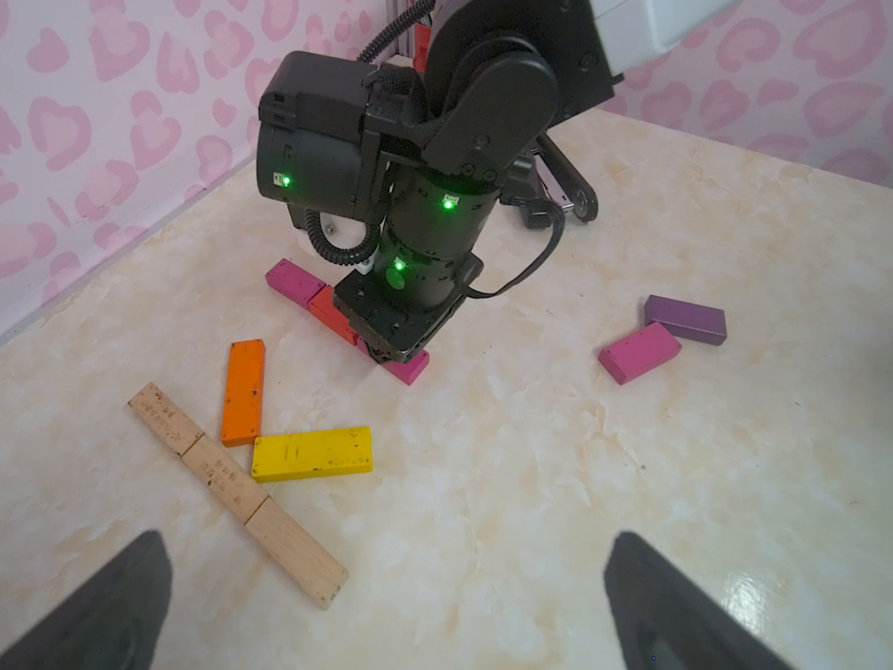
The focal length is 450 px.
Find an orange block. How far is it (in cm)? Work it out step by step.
Pixel: (242, 391)
Endpoints: (239, 445), (249, 341)
Size in the image = √((249 − 239)² + (445 − 341)²) = 104 px
Actual size ≈ 8.7 cm
Distance from the camera = focal length × actual size / size in the image = 450 × 8.7 / 104 = 37.6 cm
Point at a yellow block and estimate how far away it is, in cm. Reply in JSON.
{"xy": [312, 454], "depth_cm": 34.2}
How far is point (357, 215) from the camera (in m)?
0.215
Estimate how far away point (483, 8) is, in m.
0.145
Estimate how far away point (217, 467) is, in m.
0.342
